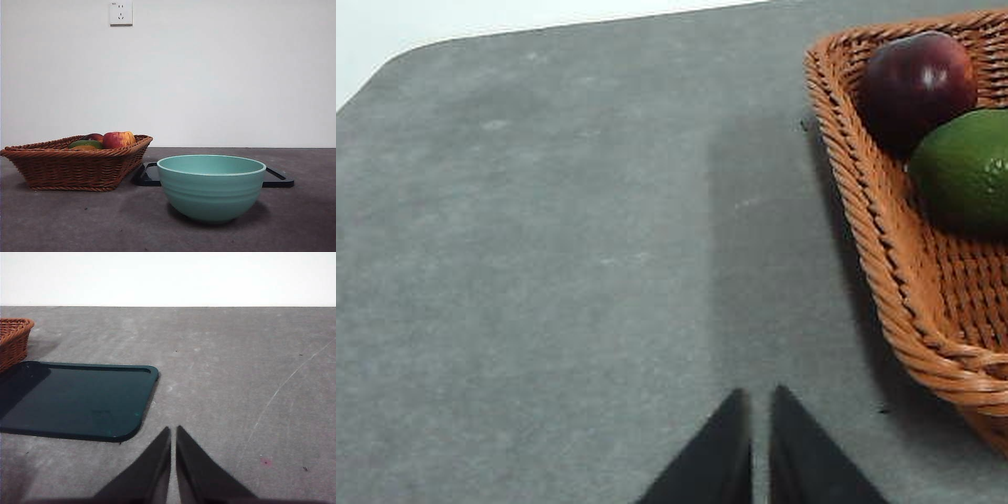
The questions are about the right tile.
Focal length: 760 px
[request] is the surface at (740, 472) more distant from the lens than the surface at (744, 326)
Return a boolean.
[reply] False
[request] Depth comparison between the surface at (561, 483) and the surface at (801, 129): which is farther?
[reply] The surface at (801, 129).
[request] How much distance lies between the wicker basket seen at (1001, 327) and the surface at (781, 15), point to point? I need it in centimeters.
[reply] About 44.9cm.
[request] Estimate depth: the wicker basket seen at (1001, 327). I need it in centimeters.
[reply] About 27.8cm.
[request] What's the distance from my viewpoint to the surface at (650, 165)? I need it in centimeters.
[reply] About 45.8cm.
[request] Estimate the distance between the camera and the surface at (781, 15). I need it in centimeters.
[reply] About 65.8cm.
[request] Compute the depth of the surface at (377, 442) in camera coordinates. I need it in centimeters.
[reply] About 30.5cm.
